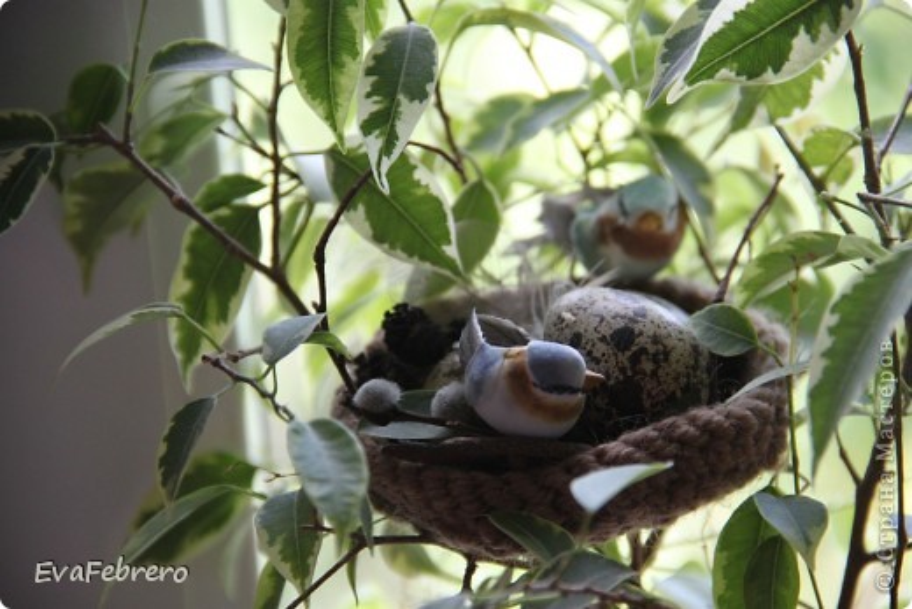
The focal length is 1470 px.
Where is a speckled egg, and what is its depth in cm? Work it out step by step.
Location: (630, 358)
Edge pixels: (563, 295), (684, 409)
Apparent size = sqrt((684 - 563)^2 + (409 - 295)^2) = 166 px
Real size: about 3.3 cm
Distance = focal length * real size / apparent size = 1470 * 3.3 / 166 = 29.2 cm
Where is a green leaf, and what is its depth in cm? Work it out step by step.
Location: (211, 281)
Edge pixels: (181, 374), (237, 206)
Apparent size = sqrt((237 - 181)^2 + (374 - 206)^2) = 177 px
Real size: about 3.8 cm
Distance = focal length * real size / apparent size = 1470 * 3.8 / 177 = 31.6 cm
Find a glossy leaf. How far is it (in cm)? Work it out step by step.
Location: (855, 341)
Edge pixels: (814, 471), (900, 246)
Apparent size = sqrt((900 - 814)^2 + (471 - 246)^2) = 241 px
Real size: about 3.8 cm
Distance = focal length * real size / apparent size = 1470 * 3.8 / 241 = 23.2 cm
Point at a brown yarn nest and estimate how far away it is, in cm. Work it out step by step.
Location: (549, 467)
Edge pixels: (370, 492), (784, 415)
Apparent size = sqrt((784 - 370)^2 + (492 - 415)^2) = 421 px
Real size: about 7.7 cm
Distance = focal length * real size / apparent size = 1470 * 7.7 / 421 = 26.9 cm
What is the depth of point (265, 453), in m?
0.386
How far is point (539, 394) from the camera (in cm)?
27.0
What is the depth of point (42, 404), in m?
0.345
